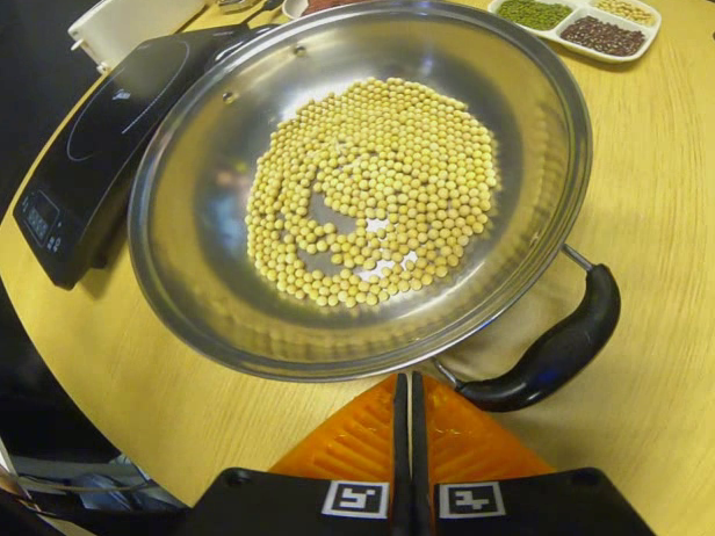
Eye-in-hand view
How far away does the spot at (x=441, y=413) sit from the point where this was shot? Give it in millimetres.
In camera coordinates, the spot at (x=441, y=413) has a depth of 115 millimetres.
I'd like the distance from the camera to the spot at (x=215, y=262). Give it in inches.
From the viewpoint of this photo, the spot at (x=215, y=262) is 8.7 inches away.
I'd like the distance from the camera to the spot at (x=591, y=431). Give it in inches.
From the viewpoint of this photo, the spot at (x=591, y=431) is 5.7 inches away.
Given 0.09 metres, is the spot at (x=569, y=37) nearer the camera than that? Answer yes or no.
No
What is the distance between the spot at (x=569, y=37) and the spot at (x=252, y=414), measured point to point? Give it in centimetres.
In the real scene, the spot at (x=569, y=37) and the spot at (x=252, y=414) are separated by 39.9 centimetres, point to point.
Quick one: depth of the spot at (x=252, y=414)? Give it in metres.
In camera coordinates, the spot at (x=252, y=414) has a depth of 0.211 metres.
